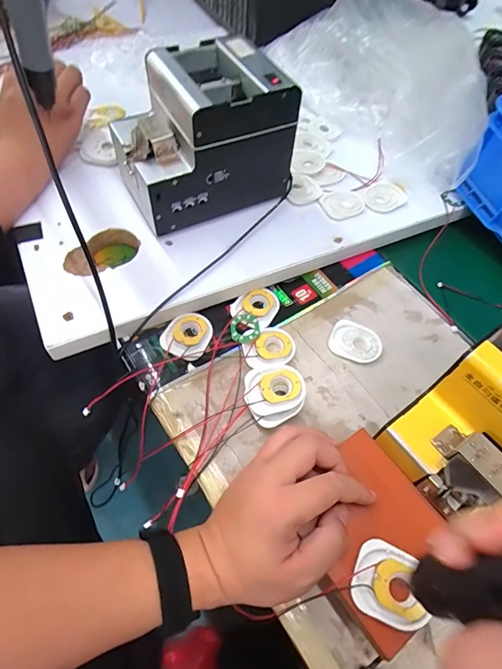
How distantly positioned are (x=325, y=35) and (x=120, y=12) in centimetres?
55.1

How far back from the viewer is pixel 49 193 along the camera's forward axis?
524 mm

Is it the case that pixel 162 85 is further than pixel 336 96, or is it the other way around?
pixel 336 96

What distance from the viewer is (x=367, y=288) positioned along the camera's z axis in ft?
1.676

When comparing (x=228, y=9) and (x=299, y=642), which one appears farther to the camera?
(x=228, y=9)

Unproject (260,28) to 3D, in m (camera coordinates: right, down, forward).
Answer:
(0.017, -0.531, 0.710)

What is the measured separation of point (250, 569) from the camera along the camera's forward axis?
28.5cm

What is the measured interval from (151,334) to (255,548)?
0.253 metres

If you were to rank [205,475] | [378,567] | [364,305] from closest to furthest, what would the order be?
[378,567], [205,475], [364,305]

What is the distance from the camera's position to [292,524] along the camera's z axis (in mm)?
290

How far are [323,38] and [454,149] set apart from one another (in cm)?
28.7

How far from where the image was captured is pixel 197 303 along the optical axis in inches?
18.16

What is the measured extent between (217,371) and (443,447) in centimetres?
22.6

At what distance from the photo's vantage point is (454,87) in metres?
0.463

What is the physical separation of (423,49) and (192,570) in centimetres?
62.0

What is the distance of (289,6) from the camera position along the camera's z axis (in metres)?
0.706

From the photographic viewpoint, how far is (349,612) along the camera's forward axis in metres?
0.332

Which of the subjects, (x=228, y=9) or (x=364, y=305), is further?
(x=228, y=9)

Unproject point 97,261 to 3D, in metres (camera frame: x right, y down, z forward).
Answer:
(-0.191, -0.092, 0.509)

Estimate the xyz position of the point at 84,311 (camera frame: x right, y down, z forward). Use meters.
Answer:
(-0.178, -0.025, 0.438)

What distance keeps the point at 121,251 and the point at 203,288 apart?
0.444 feet

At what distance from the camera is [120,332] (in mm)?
439

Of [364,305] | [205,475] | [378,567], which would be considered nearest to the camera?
[378,567]
